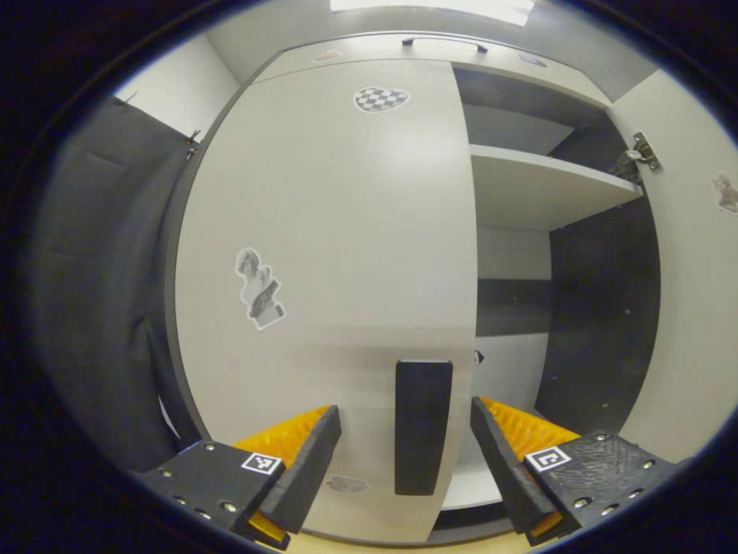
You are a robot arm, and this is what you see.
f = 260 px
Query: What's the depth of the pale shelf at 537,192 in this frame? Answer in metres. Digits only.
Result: 0.248
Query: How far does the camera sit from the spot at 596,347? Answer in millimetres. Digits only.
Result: 246
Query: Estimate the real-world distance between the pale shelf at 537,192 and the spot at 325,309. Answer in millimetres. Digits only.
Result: 294
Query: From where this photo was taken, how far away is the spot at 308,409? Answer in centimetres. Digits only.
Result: 16.5
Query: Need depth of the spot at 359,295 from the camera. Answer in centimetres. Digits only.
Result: 16.4
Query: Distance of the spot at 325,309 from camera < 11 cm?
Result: No.
